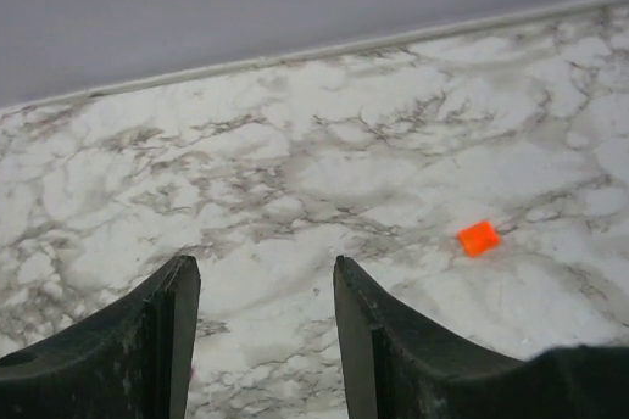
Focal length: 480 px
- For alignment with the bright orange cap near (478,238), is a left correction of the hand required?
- Nope
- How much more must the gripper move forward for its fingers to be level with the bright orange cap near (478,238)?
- 7.4 in
